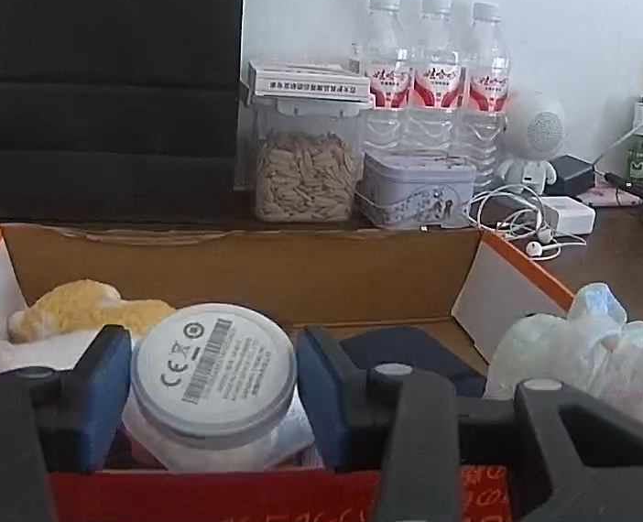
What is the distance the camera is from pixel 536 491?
0.082 m

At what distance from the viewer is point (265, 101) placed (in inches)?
23.46

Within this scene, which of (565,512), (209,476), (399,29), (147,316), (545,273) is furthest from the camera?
(399,29)

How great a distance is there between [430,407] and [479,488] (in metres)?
0.170

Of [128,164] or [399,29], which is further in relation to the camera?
[399,29]

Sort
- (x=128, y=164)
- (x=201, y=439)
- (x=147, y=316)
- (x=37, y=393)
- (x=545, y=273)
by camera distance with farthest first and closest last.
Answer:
(x=128, y=164)
(x=545, y=273)
(x=147, y=316)
(x=201, y=439)
(x=37, y=393)

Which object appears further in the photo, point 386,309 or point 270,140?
point 270,140

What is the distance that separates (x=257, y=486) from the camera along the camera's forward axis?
0.220 metres

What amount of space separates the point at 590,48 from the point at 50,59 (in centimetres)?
64.6

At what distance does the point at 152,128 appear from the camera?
0.595 m

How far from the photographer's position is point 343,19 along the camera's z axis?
2.331ft

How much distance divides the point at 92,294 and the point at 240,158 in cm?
34.6

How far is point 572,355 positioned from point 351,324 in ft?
0.981

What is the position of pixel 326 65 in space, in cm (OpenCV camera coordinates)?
(0.8, -19.9, 68.3)

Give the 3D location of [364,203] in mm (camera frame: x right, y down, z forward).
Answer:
(43, -57, 691)

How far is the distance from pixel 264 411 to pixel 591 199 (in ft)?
2.508

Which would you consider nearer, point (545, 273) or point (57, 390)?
point (57, 390)

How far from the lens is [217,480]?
215 mm

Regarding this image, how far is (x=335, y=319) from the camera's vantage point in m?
0.467

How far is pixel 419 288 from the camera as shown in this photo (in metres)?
0.474

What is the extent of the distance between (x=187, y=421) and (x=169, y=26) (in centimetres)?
50.7

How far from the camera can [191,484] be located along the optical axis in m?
0.214

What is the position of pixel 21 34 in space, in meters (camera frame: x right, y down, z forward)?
(-0.262, -0.197, 0.537)
